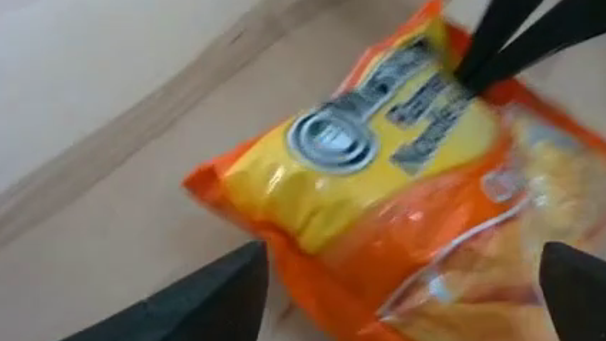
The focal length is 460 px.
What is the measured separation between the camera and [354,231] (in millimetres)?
114

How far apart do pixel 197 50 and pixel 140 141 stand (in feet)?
0.128

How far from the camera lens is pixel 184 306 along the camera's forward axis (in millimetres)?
74

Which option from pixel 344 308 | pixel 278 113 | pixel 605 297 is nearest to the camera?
pixel 605 297

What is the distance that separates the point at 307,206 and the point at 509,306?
59 millimetres

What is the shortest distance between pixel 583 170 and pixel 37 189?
172mm

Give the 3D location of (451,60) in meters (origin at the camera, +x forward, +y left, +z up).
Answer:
(0.178, -0.059, 0.043)

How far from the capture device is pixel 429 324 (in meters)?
0.112

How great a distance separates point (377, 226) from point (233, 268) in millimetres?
40

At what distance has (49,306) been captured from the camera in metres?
0.118

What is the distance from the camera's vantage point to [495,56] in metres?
0.169

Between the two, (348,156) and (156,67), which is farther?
(156,67)

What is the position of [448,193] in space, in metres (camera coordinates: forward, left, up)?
(0.126, -0.041, -0.006)

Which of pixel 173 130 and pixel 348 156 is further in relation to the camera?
pixel 173 130

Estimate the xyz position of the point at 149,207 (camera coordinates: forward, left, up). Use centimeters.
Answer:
(13.5, 4.2, -1.0)

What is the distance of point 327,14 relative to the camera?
18.8 cm

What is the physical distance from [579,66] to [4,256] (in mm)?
264

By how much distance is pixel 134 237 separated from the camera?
130 millimetres

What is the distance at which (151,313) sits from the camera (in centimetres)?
7.3

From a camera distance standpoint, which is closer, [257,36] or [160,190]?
[160,190]

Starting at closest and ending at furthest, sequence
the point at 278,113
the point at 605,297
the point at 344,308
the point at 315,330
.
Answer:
the point at 605,297 → the point at 344,308 → the point at 315,330 → the point at 278,113

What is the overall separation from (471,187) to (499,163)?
18 millimetres

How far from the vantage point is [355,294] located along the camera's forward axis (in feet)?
0.374
